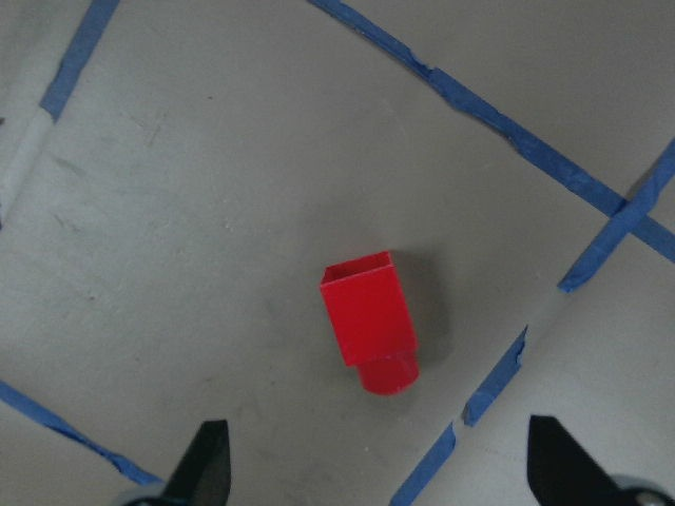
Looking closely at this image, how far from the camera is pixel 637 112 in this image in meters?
0.204

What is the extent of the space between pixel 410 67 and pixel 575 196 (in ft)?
0.297

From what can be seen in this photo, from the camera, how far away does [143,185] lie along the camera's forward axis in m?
0.221

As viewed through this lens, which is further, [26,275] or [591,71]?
[26,275]

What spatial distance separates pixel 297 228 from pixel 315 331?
5.0cm

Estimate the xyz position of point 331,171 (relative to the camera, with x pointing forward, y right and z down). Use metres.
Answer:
(0.215, -0.005, -0.035)

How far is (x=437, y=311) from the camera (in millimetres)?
226

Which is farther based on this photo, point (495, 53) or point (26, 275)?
point (26, 275)

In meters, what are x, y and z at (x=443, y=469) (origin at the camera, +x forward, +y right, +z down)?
(0.242, 0.049, 0.109)

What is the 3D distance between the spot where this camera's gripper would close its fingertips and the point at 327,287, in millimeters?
59

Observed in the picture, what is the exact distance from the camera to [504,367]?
230mm

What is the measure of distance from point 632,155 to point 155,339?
232mm

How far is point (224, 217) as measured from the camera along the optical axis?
22.2 cm

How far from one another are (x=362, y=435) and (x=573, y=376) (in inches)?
4.12

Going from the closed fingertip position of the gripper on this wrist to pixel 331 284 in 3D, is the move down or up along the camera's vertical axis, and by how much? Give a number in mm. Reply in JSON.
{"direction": "up", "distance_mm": 46}

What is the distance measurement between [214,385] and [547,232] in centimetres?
17.2

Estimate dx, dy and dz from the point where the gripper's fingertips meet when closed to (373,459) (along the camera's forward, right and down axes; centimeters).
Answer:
(8.3, 0.4, 4.4)

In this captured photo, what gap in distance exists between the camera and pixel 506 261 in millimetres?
220

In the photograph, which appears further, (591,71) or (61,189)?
(61,189)

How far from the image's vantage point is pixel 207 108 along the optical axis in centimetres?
21.2

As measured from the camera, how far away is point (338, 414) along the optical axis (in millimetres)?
239

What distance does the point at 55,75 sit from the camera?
0.213m

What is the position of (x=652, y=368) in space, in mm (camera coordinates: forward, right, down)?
(226, 144, 55)

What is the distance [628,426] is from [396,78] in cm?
19.6

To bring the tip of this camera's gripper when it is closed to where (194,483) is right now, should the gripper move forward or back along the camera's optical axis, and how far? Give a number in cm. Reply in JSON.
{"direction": "back", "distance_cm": 4.8}
